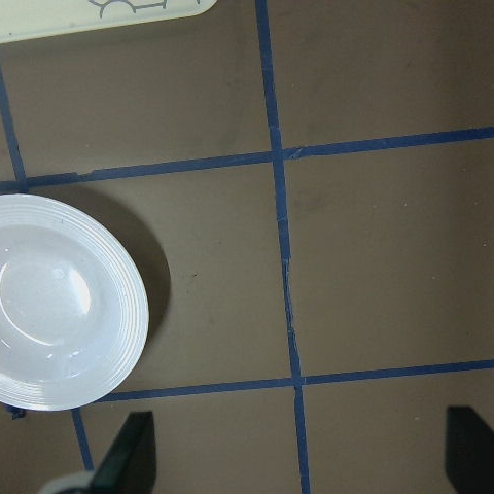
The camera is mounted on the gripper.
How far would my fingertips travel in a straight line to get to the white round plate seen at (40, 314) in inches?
roughly 16.0 inches
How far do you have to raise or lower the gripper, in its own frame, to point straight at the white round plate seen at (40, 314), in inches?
down 1.6 inches
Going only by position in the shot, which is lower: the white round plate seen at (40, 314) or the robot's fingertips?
the robot's fingertips
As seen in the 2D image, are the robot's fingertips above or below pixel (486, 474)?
above
